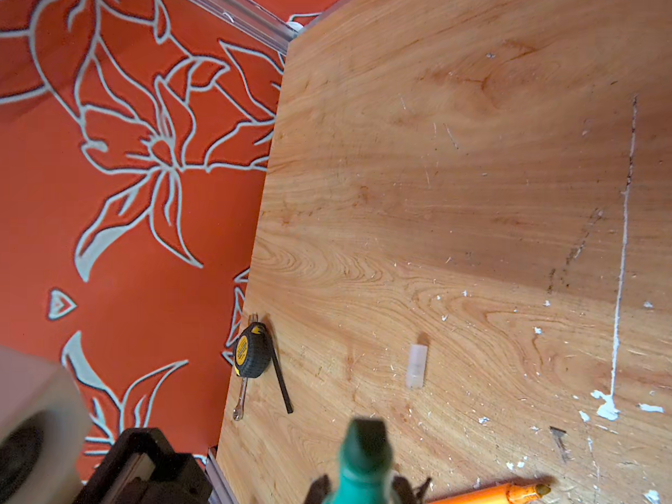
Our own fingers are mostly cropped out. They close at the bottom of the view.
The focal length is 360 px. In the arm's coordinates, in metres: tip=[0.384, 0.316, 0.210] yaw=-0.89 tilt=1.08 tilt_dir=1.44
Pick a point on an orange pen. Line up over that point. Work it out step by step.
Orange pen: at (503, 498)
Where the gripper would land: (614, 431)
Offset right in the image ≈ -0.066 m
Offset up in the image ≈ -0.045 m
Image right, in the arm's axes = (cos(yaw), sin(yaw)) = (cos(-0.89), sin(-0.89)) = (0.629, -0.777)
Image up, in the arm's axes = (-sin(yaw), cos(yaw)) = (0.777, 0.629)
Move = offset right · image right + offset up · image up = -0.066 · (0.629, -0.777) + (-0.045) · (0.777, 0.629) = (-0.076, 0.023) m
New position = tip + move = (0.384, 0.316) + (-0.076, 0.023) = (0.308, 0.339) m
Distance to move = √((-0.076)² + 0.023²) = 0.079 m
Lined up to begin with (within 0.02 m)? 0.079 ≥ 0.02, so no
